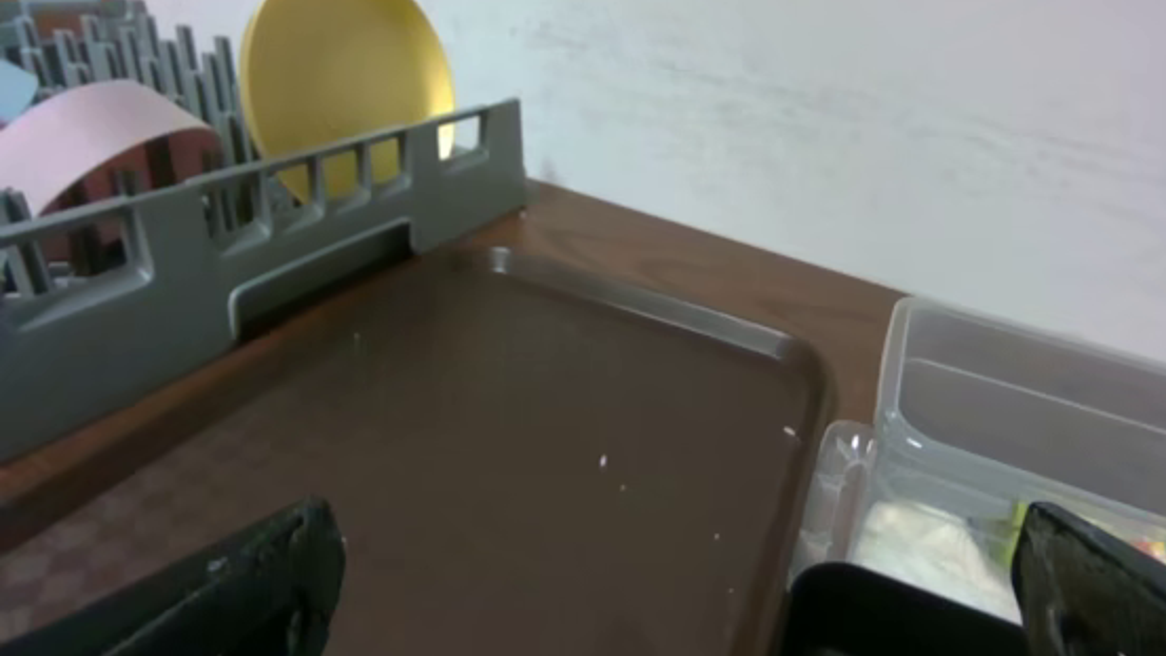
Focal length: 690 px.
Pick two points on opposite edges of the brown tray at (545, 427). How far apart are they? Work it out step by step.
True size ≈ 32.6 cm
Edge pixels: (140, 470), (808, 470)
Apparent size = 808 − 140 = 668 px
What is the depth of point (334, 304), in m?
0.447
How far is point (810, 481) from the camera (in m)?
0.366
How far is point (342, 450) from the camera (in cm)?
33.9
